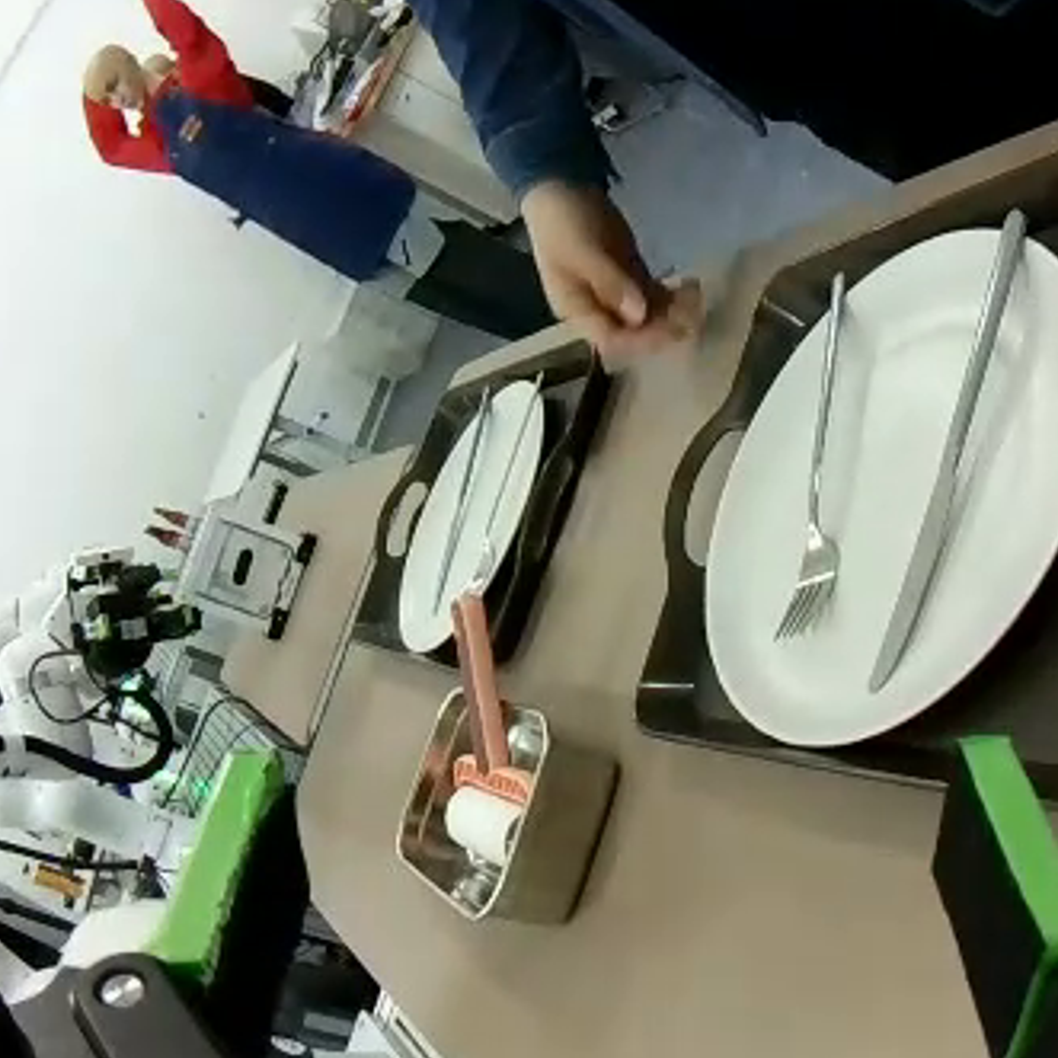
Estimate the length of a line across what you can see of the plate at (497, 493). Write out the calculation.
Real span ≈ 26.0 cm
Edge pixels: (406, 644), (536, 384)
Span in pixels = √((536 − 406)² + (644 − 384)²) = 291 px
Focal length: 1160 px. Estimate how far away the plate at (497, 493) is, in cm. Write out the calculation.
Distance = focal length × real span ÷ span in pixels = 1160 × 26.0 ÷ 291 = 103.6 cm
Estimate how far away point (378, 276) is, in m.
3.117
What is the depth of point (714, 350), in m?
0.782
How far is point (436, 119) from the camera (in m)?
4.231
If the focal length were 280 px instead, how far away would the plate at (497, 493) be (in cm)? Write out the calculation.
Distance = focal length × real span ÷ span in pixels = 280 × 26.0 ÷ 291 = 25.0 cm
